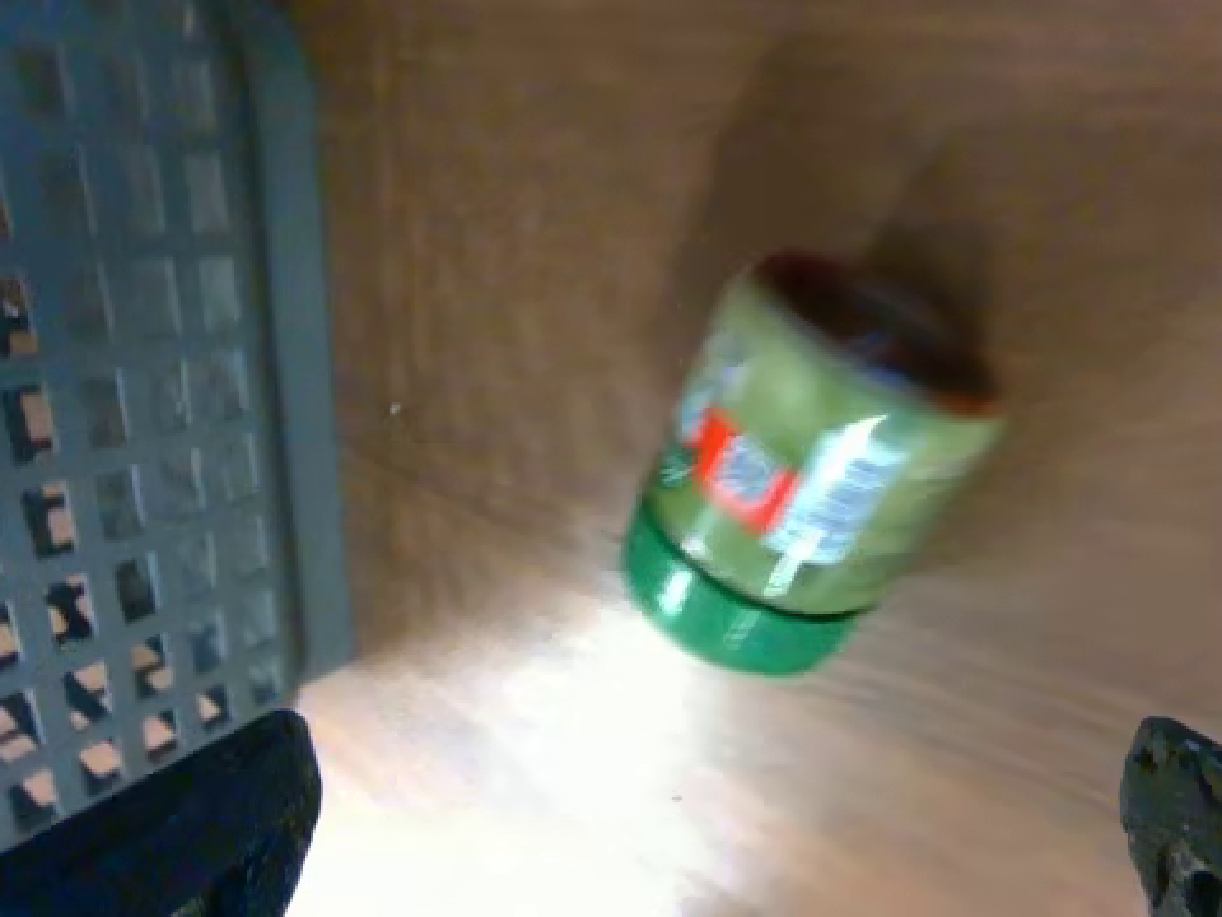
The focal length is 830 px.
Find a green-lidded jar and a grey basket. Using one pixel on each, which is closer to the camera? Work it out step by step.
Green-lidded jar: pixel (838, 408), depth: about 16.9 cm
Grey basket: pixel (131, 599), depth: about 32.7 cm
Comparison: 16.9 < 32.7
Closer to the camera: green-lidded jar
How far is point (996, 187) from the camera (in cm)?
20.0
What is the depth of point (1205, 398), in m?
0.184
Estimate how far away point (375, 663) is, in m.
0.428
